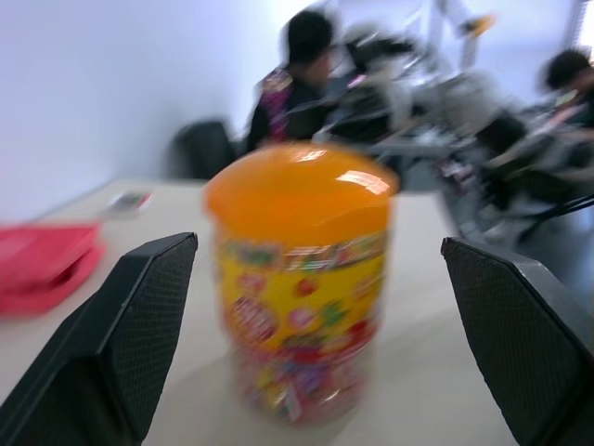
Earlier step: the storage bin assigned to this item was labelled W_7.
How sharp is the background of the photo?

The background is blurry and out of focus.

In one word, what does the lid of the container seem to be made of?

Plastic

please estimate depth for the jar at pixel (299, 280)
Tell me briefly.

Roughly 22.3 cm from the viewpoint.

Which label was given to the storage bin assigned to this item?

The storage bin was labelled W_7.

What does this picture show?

A colorful container with an orange lid stands on a pale table between two dark gripper fingers, with people and equipment blurred in the background.

